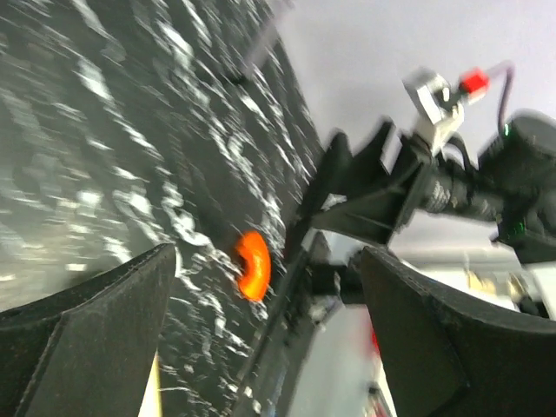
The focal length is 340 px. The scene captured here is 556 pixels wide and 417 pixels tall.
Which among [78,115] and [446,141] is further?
[446,141]

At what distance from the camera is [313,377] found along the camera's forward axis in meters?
0.60

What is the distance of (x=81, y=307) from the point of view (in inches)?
3.07

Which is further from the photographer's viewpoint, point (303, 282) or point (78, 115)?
point (303, 282)

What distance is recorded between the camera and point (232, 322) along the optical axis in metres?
0.42

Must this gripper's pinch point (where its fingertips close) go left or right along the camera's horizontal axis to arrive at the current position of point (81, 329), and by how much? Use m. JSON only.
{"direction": "left", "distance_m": 0.041}

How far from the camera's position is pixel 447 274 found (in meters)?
0.79

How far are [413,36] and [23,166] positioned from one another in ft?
1.82

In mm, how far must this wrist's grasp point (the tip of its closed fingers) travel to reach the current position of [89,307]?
82

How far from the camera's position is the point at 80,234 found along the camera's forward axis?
268mm

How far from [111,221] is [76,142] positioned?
0.07 meters

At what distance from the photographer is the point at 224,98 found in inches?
17.32

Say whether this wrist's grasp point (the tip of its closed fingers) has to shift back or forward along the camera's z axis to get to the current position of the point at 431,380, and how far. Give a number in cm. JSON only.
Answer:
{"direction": "back", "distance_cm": 6.5}

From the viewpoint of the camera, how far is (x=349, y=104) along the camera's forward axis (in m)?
0.65

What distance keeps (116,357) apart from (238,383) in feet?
1.23

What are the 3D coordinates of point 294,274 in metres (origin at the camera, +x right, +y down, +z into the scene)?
(0.039, 0.105, 0.572)

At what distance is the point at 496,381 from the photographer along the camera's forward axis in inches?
2.43

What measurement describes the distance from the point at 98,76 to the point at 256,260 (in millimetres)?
271

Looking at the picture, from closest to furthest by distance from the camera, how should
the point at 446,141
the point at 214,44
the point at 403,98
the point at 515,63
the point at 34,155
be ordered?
the point at 34,155 < the point at 446,141 < the point at 214,44 < the point at 515,63 < the point at 403,98

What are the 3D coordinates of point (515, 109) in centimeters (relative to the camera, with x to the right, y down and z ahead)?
(40.2, -16.8, 55.3)

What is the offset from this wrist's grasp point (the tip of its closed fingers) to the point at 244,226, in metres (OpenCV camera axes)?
(-0.034, 0.002, 0.308)

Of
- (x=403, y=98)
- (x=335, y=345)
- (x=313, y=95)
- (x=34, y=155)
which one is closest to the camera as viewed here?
(x=34, y=155)

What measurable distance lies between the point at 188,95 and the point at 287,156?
0.751ft

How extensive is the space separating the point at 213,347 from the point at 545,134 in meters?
0.39

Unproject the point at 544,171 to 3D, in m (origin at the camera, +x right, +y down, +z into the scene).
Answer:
(0.246, -0.036, 0.303)

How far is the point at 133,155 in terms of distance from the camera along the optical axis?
31.5cm

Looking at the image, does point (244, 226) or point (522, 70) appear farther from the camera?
point (522, 70)
